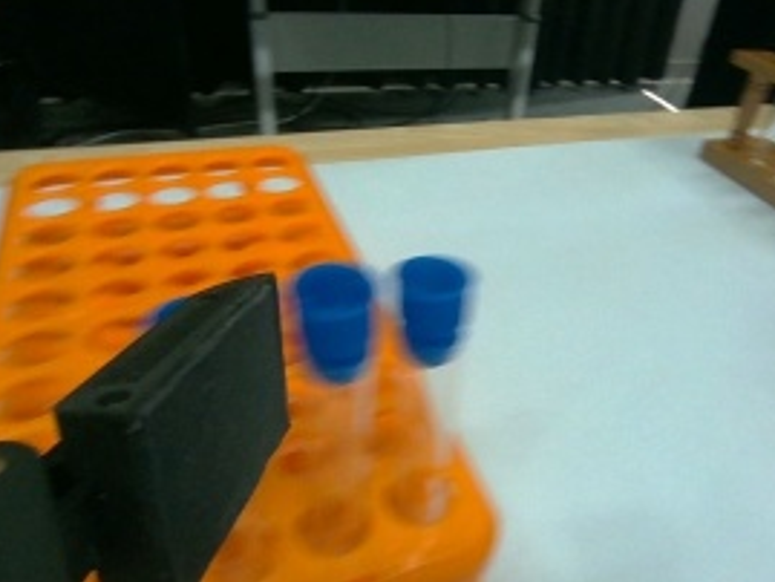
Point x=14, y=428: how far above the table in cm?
4.8 centimeters.
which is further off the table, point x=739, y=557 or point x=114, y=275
Point x=114, y=275.
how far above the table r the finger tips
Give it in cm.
11.8 centimeters.
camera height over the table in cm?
18.9 centimeters.
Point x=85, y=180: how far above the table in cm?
4.7 centimeters.
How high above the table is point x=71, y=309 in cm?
4.8 centimeters.
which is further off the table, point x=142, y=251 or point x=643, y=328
Point x=142, y=251.
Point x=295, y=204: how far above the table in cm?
4.7 centimeters.
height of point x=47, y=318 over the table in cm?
4.8 centimeters.
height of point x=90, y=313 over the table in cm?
4.8 centimeters.
